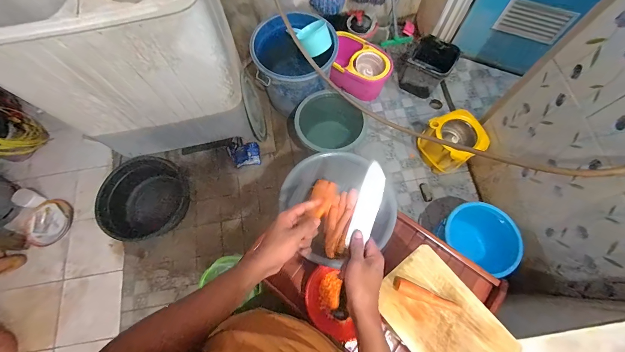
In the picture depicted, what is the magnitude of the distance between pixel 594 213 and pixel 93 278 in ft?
6.788

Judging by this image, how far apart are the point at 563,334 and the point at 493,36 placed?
1.491 metres

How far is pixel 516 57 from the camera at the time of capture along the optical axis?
151.2 centimetres

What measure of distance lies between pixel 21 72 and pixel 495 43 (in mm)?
2095

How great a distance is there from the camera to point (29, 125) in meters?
1.489

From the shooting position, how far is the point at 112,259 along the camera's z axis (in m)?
1.379

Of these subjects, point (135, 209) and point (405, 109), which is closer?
point (135, 209)

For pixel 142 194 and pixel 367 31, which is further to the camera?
pixel 367 31

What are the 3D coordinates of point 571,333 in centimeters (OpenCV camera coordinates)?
(63.3, 38.3, 66.6)

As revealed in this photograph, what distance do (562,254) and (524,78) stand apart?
681 millimetres

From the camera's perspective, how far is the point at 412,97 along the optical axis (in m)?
1.698

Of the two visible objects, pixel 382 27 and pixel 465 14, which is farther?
pixel 382 27

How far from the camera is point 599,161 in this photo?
32.82 inches

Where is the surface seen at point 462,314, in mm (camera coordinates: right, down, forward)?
(307, 284, 558)

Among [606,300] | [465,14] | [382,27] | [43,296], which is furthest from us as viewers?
[382,27]

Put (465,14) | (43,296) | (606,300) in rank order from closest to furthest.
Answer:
(606,300) < (43,296) < (465,14)

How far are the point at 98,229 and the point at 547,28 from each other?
246.7 centimetres

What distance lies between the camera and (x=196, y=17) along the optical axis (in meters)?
0.800

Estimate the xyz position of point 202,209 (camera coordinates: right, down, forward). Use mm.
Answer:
(-601, 185, 1489)

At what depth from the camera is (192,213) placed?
147.8cm

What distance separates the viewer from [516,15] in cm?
137.1

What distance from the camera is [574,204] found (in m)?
0.925

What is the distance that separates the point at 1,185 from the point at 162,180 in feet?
2.453
